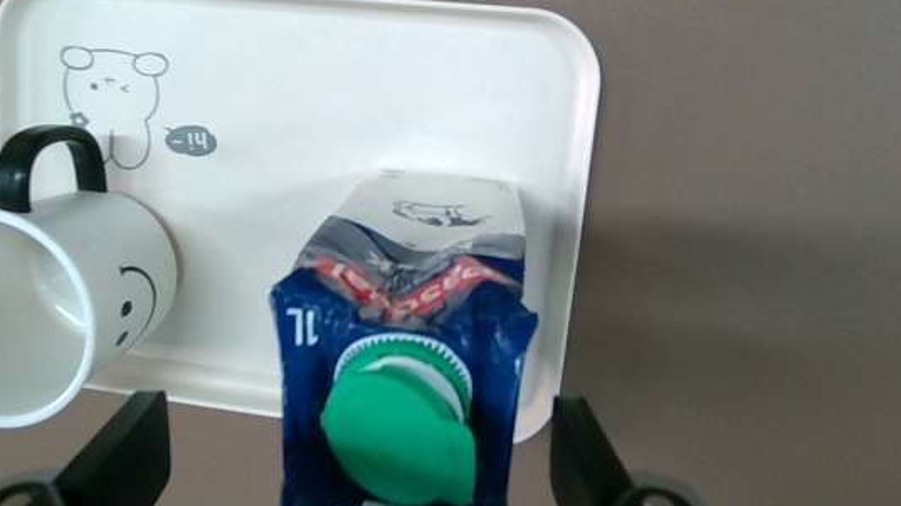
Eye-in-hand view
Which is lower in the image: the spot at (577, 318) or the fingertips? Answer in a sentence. In the image, the fingertips appear lower than the spot at (577, 318).
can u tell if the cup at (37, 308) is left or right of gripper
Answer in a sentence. The answer is left.
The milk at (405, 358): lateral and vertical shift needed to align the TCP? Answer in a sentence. Move the gripper 0.4 inches to the right and 0.9 inches up.
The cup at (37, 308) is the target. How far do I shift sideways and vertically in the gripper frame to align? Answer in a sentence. To line the gripper up with the cup at (37, 308) in its own frame, it should move 7.3 inches to the left and 1.2 inches down.
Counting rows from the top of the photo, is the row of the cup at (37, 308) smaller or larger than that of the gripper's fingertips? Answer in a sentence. The row number is smaller for the cup at (37, 308).
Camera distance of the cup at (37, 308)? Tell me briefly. 13.5 inches from the camera.
